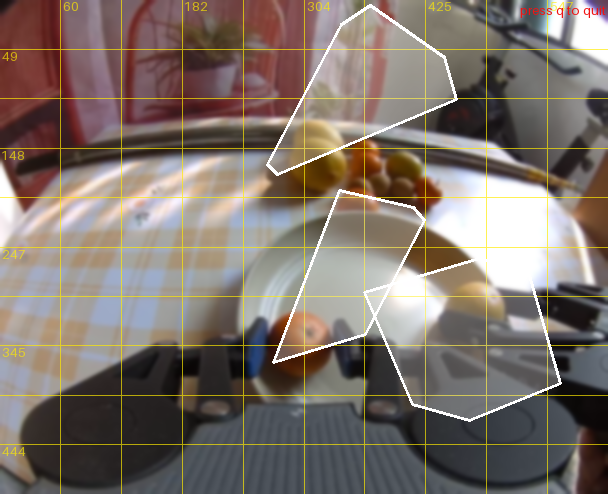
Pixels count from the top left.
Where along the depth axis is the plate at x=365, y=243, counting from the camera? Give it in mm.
The plate at x=365, y=243 appears at a camera distance of 240 mm.
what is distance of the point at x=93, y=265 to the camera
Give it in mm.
The z-distance from the camera to the point at x=93, y=265 is 208 mm.
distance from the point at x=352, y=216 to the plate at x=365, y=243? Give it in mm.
The Euclidean distance from the point at x=352, y=216 to the plate at x=365, y=243 measures 26 mm.
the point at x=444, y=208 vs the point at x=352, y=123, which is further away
Of the point at x=444, y=208 and the point at x=352, y=123, the more distant from the viewpoint is the point at x=352, y=123.
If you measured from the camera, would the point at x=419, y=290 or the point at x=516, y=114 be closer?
Comparing the point at x=419, y=290 with the point at x=516, y=114, the nearer to the camera is the point at x=419, y=290.
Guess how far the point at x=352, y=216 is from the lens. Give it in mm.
From the lens, the point at x=352, y=216 is about 236 mm away.
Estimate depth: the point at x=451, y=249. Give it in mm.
From the look of it, the point at x=451, y=249 is 222 mm from the camera.
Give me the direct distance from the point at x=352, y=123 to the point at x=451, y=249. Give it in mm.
The segment joining the point at x=352, y=123 and the point at x=451, y=249 has a length of 365 mm.
